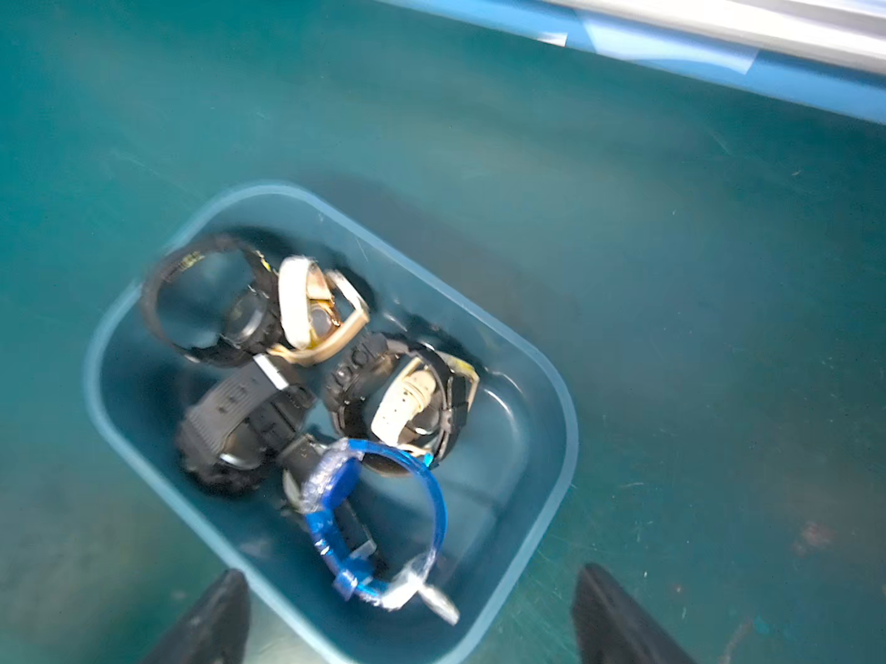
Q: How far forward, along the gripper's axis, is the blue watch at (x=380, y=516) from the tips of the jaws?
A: Approx. 0.13 m.
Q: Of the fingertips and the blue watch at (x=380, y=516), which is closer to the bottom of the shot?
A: The fingertips are closer to the bottom edge than the blue watch at (x=380, y=516).
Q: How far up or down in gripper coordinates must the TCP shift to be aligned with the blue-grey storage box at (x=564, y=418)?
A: Shift 0.03 m down.
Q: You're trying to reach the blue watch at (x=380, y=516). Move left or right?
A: Going by the photo, left.
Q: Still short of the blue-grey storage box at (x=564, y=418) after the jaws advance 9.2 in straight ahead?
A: No
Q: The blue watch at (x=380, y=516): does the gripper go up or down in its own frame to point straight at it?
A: The gripper should go down.
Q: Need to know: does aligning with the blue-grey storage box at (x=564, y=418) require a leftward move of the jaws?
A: No
